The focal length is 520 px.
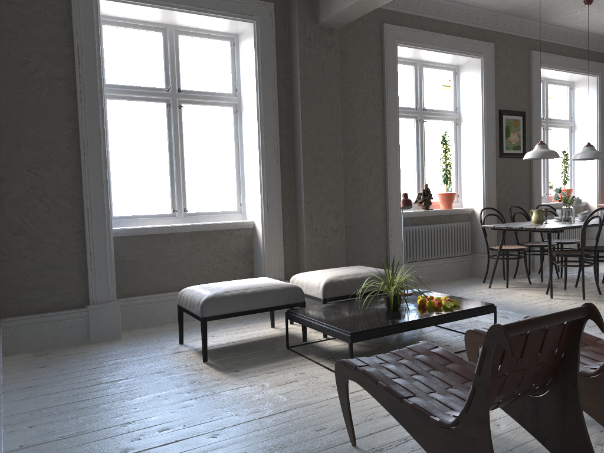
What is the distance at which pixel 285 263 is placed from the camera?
517 cm

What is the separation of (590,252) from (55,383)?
16.6 feet

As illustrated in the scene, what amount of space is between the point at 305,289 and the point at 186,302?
0.99 metres

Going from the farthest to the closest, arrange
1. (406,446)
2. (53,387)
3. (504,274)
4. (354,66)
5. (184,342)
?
(504,274), (354,66), (184,342), (53,387), (406,446)

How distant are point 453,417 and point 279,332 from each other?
262cm

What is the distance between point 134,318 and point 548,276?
499 cm

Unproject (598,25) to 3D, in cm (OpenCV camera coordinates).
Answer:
(372, -272, 708)

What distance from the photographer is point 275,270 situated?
508 cm

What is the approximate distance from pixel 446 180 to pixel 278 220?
101 inches

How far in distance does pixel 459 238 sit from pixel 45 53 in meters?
4.86

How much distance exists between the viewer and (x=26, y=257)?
400 cm

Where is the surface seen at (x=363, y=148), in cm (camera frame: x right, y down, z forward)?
(41, -84, 562)

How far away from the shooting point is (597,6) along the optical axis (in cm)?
633

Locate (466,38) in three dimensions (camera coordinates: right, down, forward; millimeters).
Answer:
(1726, -2279, 6338)

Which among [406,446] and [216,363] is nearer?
[406,446]

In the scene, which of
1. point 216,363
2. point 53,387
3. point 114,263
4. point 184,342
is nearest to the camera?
point 53,387

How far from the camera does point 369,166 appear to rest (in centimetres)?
568

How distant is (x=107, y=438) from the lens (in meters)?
2.51

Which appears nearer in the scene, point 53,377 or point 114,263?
point 53,377

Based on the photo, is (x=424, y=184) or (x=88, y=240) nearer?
(x=88, y=240)

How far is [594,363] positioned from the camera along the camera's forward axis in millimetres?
2460

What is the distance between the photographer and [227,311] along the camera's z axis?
370 cm

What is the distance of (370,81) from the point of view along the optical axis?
564 cm
